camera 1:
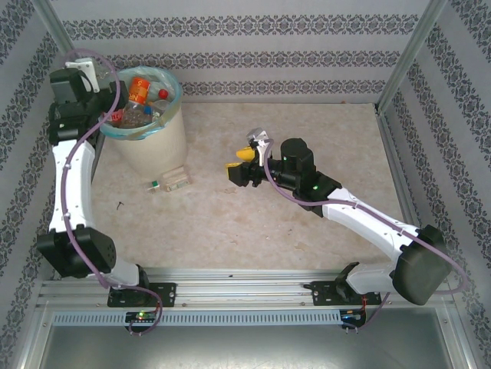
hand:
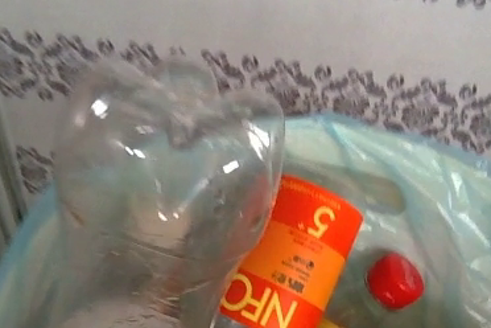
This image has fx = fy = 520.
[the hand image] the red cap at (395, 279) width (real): 3.1 cm.
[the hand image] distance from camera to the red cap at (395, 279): 29.7 cm.
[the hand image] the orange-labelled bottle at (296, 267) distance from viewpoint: 24.7 cm.
